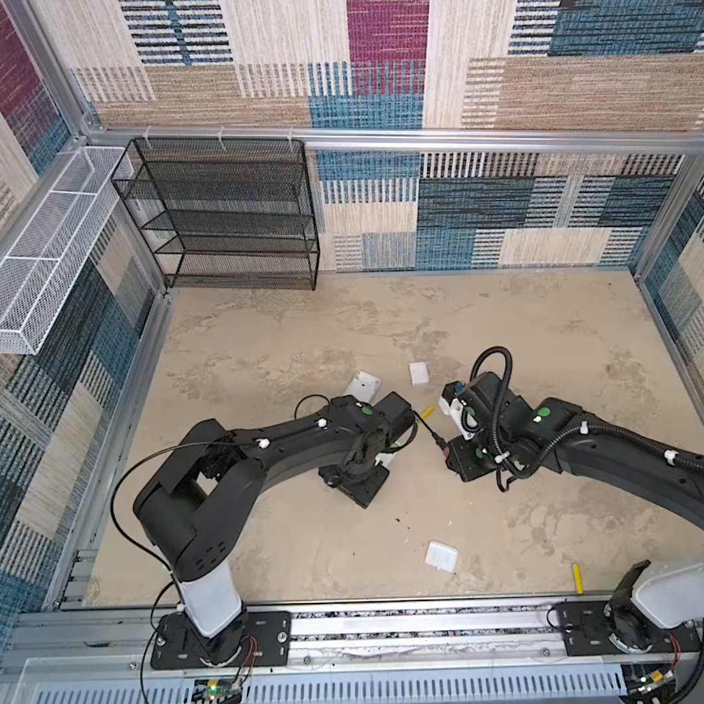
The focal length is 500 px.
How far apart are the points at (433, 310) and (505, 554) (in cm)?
54.0
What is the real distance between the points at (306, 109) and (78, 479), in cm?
81.1
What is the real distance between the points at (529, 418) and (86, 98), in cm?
94.0
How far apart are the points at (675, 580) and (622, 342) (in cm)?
62.7
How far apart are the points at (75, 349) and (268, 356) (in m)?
0.358
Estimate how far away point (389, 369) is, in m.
1.052
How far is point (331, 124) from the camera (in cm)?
97.0
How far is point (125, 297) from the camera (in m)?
1.116
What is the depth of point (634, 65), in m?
0.890
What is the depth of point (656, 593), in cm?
60.9
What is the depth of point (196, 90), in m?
0.904
